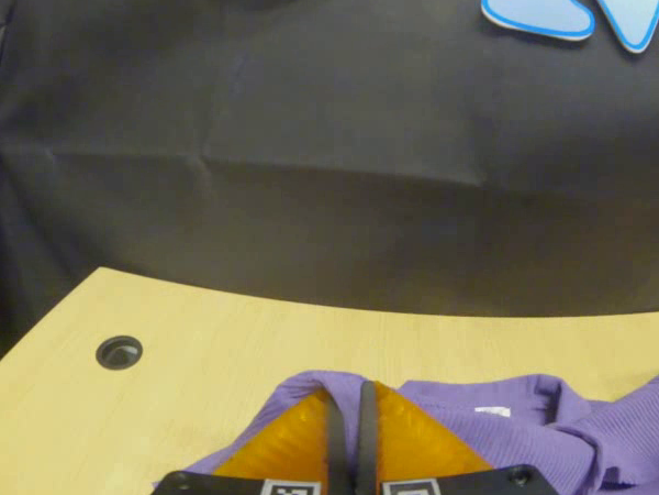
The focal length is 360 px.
Looking at the spot at pixel (235,172) and the spot at pixel (415,122), the one further back is the spot at pixel (235,172).
Seen from the camera, the table seen at (176,370) lies at a depth of thirteen inches.
From the viewpoint of this photo, the spot at pixel (498,85) is eleven inches away.
The spot at pixel (191,195) is at a depth of seventeen inches.
